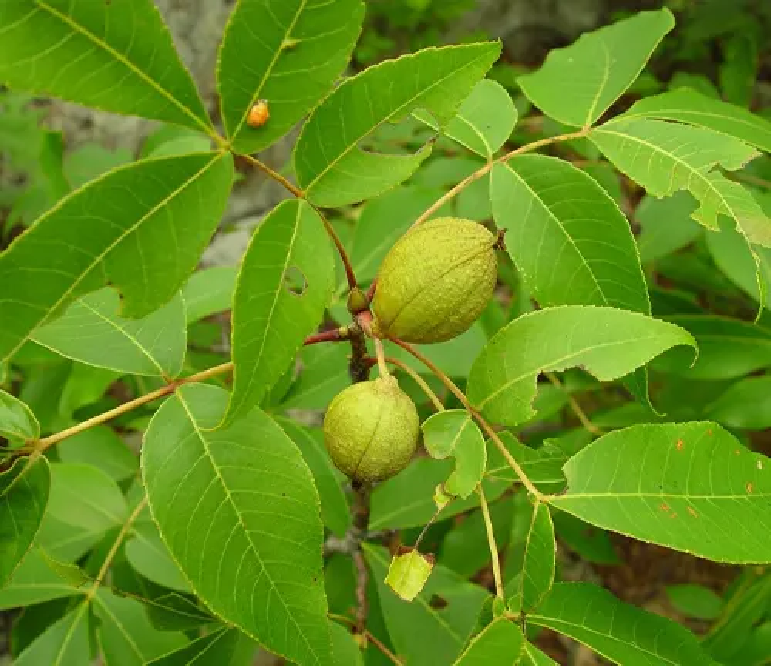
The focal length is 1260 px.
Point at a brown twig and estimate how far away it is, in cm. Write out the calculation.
Pixel: (360, 554)
Opposite edges: (358, 481), (361, 632)
Span in pixels = sqrt((361 - 358)**2 + (632 - 481)**2) = 151 px
Actual span ~ 4.9 cm
Depth = focal length * actual span / span in pixels = 1260 * 4.9 / 151 = 40.9 cm
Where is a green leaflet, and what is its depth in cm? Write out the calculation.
Pixel: (563, 352)
Opposite edges: (469, 383), (686, 332)
Span in pixels = sqrt((686 - 469)**2 + (383 - 332)**2) = 223 px
Actual span ~ 5.6 cm
Depth = focal length * actual span / span in pixels = 1260 * 5.6 / 223 = 31.6 cm
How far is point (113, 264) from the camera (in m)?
0.275
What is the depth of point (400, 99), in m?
0.293
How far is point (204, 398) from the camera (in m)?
0.316
